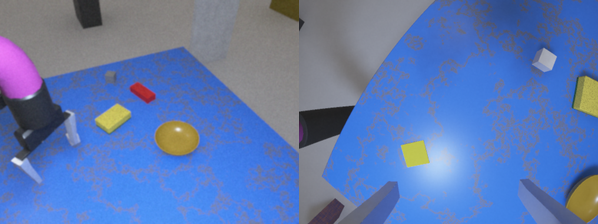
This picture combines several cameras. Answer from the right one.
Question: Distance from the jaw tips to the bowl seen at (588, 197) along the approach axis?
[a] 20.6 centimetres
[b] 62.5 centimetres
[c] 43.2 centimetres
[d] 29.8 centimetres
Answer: a

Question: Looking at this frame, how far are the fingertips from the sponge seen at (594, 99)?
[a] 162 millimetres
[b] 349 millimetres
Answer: b

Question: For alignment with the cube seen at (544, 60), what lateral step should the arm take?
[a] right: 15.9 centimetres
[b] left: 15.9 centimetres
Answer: a

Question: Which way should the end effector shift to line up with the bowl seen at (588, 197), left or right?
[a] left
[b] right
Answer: b

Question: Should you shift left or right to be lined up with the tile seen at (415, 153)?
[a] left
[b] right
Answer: a

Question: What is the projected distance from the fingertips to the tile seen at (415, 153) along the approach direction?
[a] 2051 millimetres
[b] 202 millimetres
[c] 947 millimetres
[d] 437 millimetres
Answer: b

